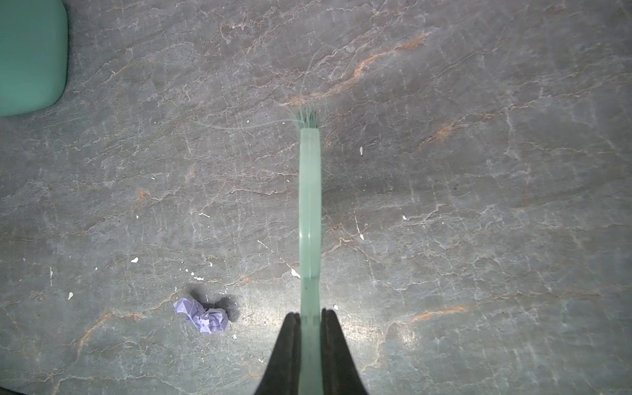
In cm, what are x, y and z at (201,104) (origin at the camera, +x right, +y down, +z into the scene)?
(-14.1, -11.4, 29.1)

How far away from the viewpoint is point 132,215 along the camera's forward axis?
0.987ft

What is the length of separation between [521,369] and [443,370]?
0.222 feet

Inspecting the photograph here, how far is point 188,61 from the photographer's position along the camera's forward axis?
0.982ft

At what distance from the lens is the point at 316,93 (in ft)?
0.861

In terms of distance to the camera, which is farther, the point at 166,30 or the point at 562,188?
the point at 166,30

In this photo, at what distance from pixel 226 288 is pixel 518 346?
0.305m

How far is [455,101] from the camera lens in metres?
0.233

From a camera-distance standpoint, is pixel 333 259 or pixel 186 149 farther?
pixel 186 149

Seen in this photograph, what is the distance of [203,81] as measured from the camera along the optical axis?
0.293 meters

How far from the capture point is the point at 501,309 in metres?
0.213

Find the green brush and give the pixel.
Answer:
(310, 205)

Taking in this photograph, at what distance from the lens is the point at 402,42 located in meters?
0.247

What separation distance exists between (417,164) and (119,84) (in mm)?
416

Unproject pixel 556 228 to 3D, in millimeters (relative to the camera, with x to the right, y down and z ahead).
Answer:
(235, 28, 209)

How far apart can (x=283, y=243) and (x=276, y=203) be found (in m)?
0.044

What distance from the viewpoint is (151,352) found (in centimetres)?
28.2
